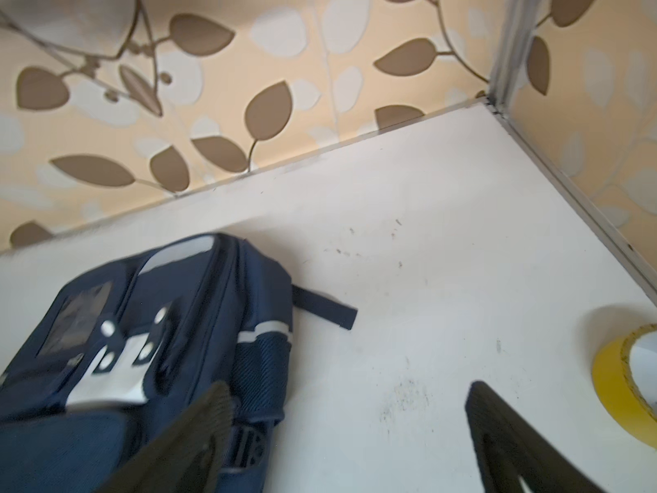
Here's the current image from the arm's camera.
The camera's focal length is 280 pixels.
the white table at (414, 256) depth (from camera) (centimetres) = 38.5
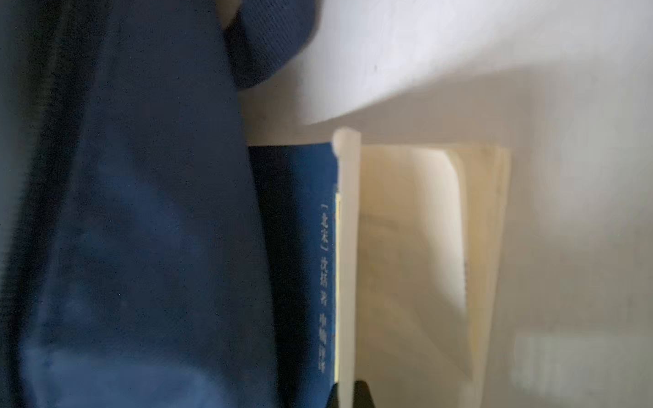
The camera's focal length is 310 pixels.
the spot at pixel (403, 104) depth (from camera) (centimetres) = 9.4
